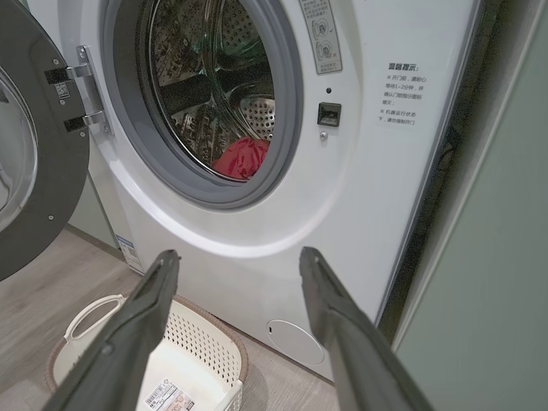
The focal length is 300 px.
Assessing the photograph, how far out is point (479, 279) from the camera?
31.3 cm

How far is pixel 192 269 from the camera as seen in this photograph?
577mm

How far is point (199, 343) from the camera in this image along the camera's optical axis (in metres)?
0.55

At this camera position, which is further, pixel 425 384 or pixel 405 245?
pixel 425 384

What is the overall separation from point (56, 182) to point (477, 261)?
57.4 cm

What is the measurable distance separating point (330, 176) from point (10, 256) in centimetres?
52.2

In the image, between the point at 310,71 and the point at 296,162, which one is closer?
the point at 310,71

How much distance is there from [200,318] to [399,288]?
322mm

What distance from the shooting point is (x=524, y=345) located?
327mm

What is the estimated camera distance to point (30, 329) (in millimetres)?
630

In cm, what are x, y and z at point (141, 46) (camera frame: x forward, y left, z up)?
(43.3, 20.2, 24.4)

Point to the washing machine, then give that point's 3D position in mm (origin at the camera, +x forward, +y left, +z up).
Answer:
[365, 171], at (299, -86, 32)

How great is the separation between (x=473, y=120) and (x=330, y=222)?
0.528 ft

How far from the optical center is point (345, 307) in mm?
77

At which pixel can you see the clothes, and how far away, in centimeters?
[242, 158], 60.3 centimeters

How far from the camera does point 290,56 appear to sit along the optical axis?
0.946 feet

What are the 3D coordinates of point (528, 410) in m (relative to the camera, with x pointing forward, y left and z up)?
(0.367, -0.298, -0.240)

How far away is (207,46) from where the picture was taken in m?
0.61

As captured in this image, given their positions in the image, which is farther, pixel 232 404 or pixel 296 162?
pixel 232 404
